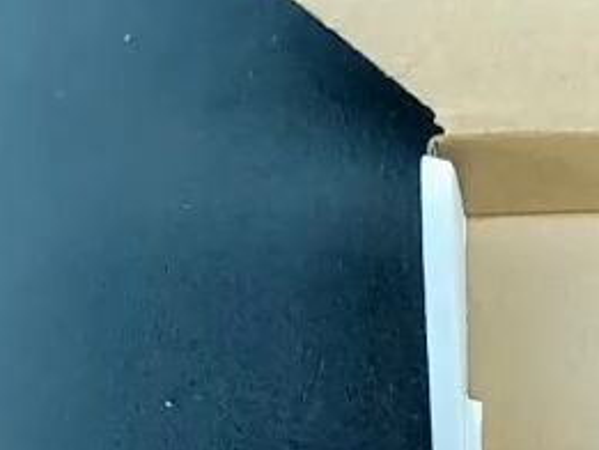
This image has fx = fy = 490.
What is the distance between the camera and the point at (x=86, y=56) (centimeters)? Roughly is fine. I'd say 19 centimeters.
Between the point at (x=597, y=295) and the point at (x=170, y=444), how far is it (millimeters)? The distance is about 124 millimeters.
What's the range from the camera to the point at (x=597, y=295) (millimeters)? 98 millimeters.
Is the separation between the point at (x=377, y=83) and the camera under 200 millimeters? Yes
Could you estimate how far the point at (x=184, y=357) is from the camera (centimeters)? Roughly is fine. I'd estimate 13 centimeters.
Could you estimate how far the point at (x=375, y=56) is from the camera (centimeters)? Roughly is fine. Somewhere near 8 centimeters.
